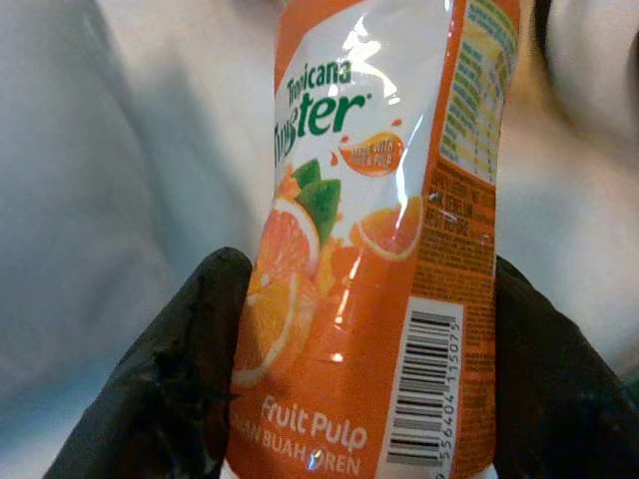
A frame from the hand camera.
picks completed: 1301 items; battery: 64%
Q: What's the range from the camera to the bottle at (x=378, y=230)? Reply in plain English.
A: The estimated depth of the bottle at (x=378, y=230) from the camera is 6.7 centimeters.
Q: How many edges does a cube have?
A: 12 edges
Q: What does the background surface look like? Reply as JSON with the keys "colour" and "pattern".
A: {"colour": "pale white to bluish grey", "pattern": "plain"}
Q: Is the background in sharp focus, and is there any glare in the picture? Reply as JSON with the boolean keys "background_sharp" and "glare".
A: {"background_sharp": false, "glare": true}
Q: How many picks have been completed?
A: 1301 items
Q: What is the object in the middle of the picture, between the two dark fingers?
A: A bottle of orange drink
